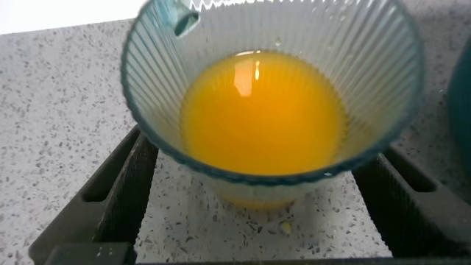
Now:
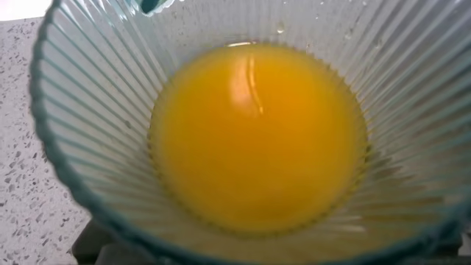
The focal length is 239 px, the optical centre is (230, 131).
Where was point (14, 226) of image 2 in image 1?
[45, 202]
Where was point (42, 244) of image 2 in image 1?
hidden
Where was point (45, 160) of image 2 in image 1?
[69, 148]
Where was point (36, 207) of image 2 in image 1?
[63, 186]
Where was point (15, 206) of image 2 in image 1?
[45, 186]
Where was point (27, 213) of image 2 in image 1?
[56, 191]
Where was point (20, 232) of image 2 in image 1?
[50, 206]
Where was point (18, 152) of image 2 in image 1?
[46, 141]
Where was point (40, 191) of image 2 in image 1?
[66, 173]
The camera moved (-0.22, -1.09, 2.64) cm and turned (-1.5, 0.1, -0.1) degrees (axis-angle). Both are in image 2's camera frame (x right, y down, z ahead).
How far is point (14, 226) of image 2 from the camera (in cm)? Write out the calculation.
Same point in image 1: (45, 202)
Lens distortion: small
Corrected for the turn = (45, 202) rotated by (1.5, -0.1, 0.1) degrees = (46, 195)
Disparity in x = 46 - 14 = 32 px
Pixels from centre = 46 - 230 = -184 px
Depth = (focal length * move right - pixels from centre * move ahead) / disparity = (239 * (-0.22) - (-184) * 2.64) / 32 = (-52.58 - (-485.76)) / 32 = 433.18 / 32 = 13.5 cm
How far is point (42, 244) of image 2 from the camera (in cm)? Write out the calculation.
Same point in image 1: hidden, so can't triangulate
Depth: about 13.2 cm
